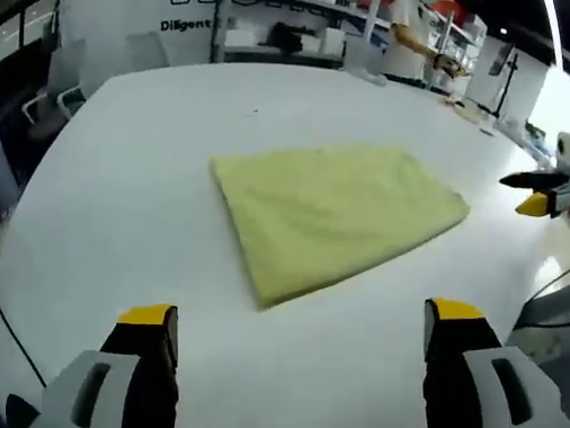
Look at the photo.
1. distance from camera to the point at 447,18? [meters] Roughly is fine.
The depth is 1.91 meters.
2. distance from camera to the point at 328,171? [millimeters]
I'd estimate 345 millimeters.
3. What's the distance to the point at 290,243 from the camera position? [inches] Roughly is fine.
I'd say 10 inches.
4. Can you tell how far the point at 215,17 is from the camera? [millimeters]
That's 1764 millimeters.
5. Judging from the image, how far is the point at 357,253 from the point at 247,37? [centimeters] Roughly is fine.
The distance is about 209 centimeters.
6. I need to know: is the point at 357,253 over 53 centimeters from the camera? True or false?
False.
